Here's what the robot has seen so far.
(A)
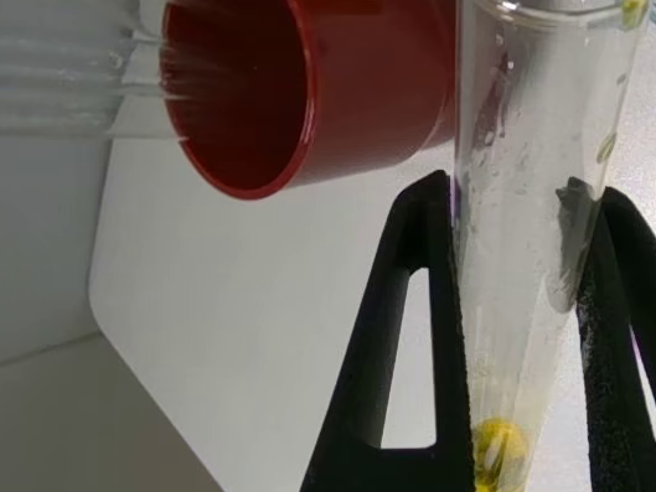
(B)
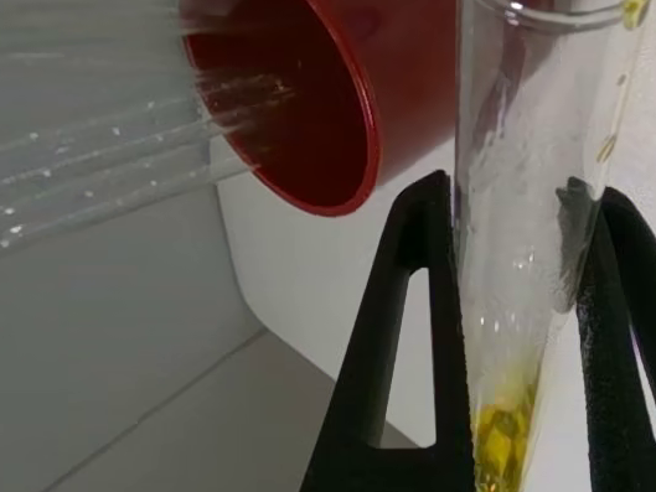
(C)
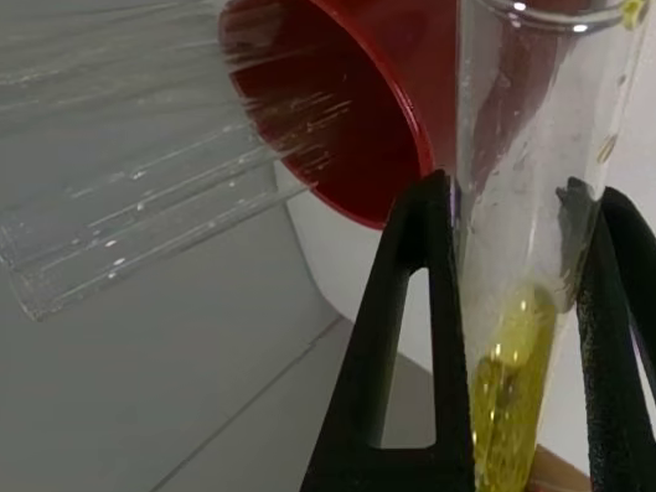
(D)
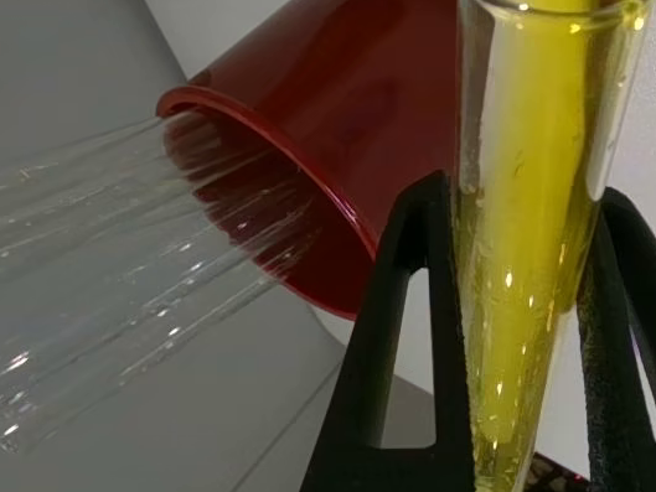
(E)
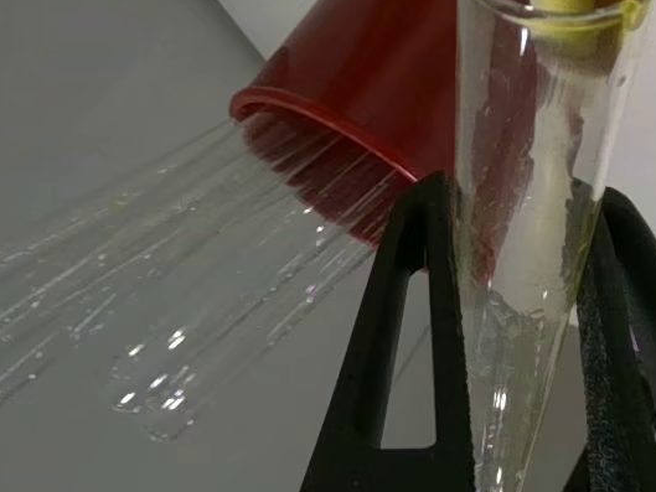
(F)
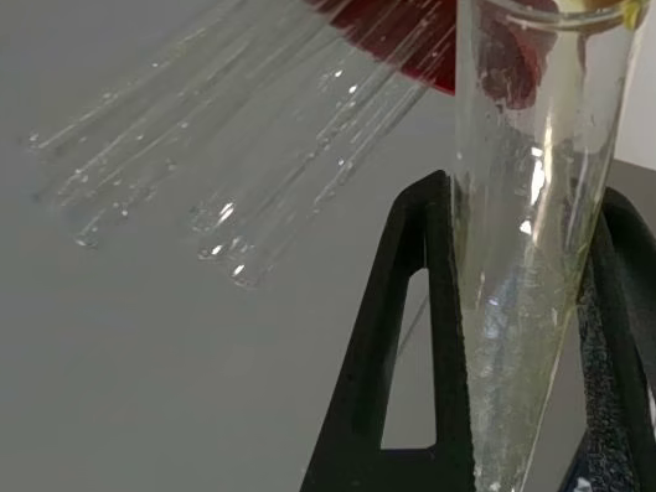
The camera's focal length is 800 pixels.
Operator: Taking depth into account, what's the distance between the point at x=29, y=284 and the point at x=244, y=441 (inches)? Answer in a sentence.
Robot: Taking depth into account, the point at x=29, y=284 and the point at x=244, y=441 are 7.3 in apart.
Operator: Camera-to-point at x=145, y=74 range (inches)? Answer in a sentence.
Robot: The distance from the camera to the point at x=145, y=74 comes out to 15.9 in.
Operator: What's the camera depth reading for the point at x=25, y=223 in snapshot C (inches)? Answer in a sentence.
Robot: The camera is separated from the point at x=25, y=223 in snapshot C by 16.4 in.
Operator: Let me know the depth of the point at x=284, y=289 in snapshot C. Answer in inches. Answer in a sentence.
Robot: The camera is separated from the point at x=284, y=289 in snapshot C by 22.3 in.
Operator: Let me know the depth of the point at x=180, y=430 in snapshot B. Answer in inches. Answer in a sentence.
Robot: The image puts the point at x=180, y=430 in snapshot B at a depth of 24.0 in.
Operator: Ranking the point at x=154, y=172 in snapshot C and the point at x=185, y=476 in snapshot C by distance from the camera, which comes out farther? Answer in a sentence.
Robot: Of the pair the point at x=154, y=172 in snapshot C and the point at x=185, y=476 in snapshot C, the one farther out is the point at x=185, y=476 in snapshot C.
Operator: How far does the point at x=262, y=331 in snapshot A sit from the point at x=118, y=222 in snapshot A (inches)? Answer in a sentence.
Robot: The estimated distance from the point at x=262, y=331 in snapshot A to the point at x=118, y=222 in snapshot A is 6.0 in.
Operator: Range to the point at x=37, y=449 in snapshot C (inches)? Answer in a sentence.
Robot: From where the picture was taken, the point at x=37, y=449 in snapshot C is about 18.9 in away.
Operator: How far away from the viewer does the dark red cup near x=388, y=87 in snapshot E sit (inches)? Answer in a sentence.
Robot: By my estimate, the dark red cup near x=388, y=87 in snapshot E is 7.4 in from the camera.
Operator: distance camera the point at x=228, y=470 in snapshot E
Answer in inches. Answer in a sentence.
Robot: From where the picture was taken, the point at x=228, y=470 in snapshot E is about 20.2 in away.
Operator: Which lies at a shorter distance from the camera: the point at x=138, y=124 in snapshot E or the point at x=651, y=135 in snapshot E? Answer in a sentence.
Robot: In the comparison between the point at x=138, y=124 in snapshot E and the point at x=651, y=135 in snapshot E, the closer to the camera is the point at x=651, y=135 in snapshot E.
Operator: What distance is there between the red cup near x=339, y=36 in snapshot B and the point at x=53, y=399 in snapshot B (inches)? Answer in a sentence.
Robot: As the crow flies, the red cup near x=339, y=36 in snapshot B to the point at x=53, y=399 in snapshot B is 15.2 in.
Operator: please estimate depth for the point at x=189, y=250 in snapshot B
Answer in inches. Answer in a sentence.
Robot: The depth of the point at x=189, y=250 in snapshot B is 21.0 in.
